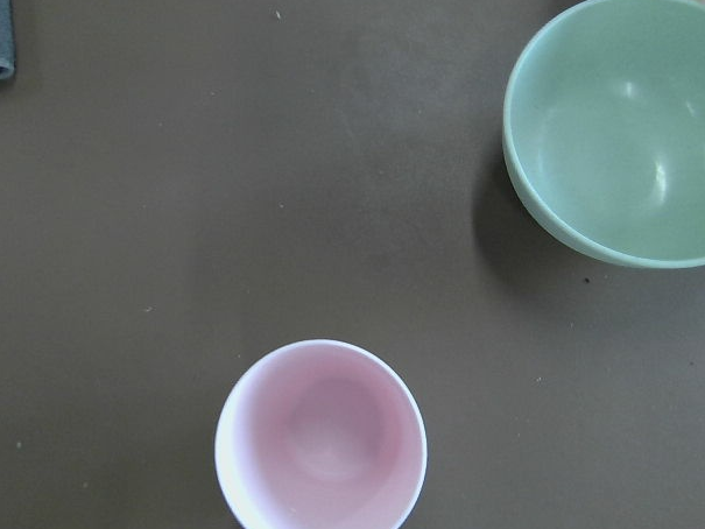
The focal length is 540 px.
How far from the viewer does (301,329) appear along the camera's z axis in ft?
0.946

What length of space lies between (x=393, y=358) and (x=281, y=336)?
0.061 m

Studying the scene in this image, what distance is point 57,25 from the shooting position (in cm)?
33.0

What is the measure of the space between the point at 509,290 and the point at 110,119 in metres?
0.249

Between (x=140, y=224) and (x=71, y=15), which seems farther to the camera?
(x=71, y=15)

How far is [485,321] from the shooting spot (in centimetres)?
28.5

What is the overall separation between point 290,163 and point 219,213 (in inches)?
1.93

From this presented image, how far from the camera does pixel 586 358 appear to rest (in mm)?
280

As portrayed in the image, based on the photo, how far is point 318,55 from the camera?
0.319 metres

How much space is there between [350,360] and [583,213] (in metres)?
0.155

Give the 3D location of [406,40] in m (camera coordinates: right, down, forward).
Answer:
(0.032, -0.133, 0.319)

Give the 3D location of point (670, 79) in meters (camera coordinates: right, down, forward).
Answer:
(0.165, -0.096, 0.278)

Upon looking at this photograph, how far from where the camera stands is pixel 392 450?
0.261 metres

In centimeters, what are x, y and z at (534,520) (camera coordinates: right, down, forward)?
(9.0, 12.6, 26.6)

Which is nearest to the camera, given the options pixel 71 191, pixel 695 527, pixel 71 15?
pixel 695 527

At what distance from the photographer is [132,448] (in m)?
0.279

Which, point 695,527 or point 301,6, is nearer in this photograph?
point 695,527

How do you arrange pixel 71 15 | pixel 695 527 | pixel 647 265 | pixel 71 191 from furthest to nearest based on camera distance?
pixel 71 15 → pixel 71 191 → pixel 695 527 → pixel 647 265

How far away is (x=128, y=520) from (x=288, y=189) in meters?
0.191

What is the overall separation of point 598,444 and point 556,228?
11.5cm

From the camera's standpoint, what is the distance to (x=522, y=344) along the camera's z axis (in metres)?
0.282

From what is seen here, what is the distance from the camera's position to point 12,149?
315 millimetres
